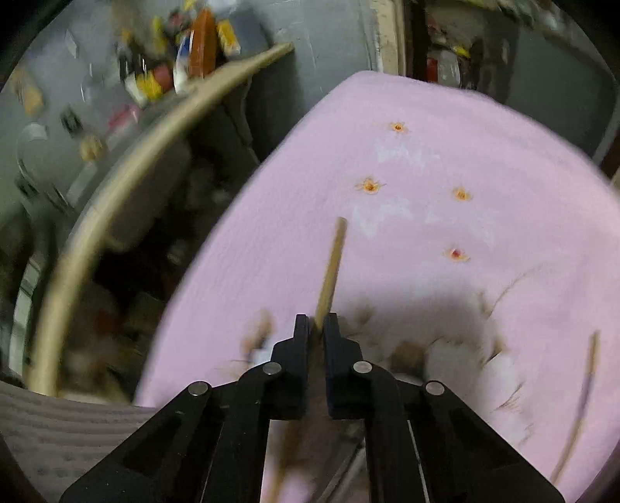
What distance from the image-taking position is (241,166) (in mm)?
754

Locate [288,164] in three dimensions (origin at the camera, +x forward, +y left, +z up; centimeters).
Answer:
(19.8, 2.0, 8.6)

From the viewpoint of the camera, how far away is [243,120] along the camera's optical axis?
0.595 m

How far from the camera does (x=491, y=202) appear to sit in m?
0.150

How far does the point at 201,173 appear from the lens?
2.220 feet

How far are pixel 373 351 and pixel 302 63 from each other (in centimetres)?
67.3

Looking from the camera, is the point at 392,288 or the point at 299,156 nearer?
the point at 392,288

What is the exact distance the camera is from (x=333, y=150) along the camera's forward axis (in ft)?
0.639

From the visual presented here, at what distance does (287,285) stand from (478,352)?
137 mm

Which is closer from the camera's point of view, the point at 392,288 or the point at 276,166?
the point at 392,288

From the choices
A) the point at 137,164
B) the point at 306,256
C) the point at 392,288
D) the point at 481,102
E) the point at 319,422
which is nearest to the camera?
the point at 319,422

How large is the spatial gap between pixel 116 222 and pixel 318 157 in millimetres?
305

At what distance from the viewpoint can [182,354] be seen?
15.8 cm

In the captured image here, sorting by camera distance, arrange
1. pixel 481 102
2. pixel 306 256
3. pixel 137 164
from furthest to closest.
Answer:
pixel 137 164
pixel 481 102
pixel 306 256

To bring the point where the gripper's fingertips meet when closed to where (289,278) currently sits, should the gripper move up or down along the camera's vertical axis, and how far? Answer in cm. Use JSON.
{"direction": "up", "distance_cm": 2.4}

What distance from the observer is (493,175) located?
15.7 cm

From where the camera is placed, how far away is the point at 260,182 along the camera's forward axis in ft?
0.660

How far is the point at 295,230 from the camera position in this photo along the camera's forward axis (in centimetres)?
17.8

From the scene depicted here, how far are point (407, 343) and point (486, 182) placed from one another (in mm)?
153

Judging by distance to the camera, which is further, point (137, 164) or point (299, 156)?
point (137, 164)

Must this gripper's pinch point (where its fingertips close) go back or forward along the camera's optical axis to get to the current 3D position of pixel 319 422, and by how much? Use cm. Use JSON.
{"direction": "back", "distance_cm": 2.0}

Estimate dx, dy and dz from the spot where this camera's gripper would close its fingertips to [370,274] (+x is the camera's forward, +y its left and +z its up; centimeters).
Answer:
(2.5, -3.8, 2.8)

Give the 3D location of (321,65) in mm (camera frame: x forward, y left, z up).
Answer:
(462, -25, 504)

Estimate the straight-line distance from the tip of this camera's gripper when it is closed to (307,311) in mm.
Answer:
25

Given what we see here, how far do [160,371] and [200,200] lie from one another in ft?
2.228

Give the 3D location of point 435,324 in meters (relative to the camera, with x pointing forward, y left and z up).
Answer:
(0.130, -0.077, -0.039)

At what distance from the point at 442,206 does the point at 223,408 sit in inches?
7.27
